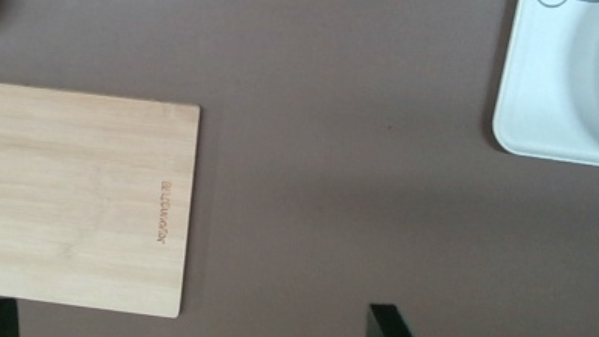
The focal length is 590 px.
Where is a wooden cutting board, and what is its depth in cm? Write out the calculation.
Position in the image: (70, 182)
Endpoints: (23, 298), (48, 89)
Span in the image = √((48 − 23)² + (298 − 89)²) = 210 px
Actual span ≈ 23.7 cm
Depth = focal length × actual span ÷ span in the image = 590 × 23.7 ÷ 210 = 66.6 cm
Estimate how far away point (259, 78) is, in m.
0.62
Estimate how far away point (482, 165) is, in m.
0.62
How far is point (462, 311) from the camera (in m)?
0.65
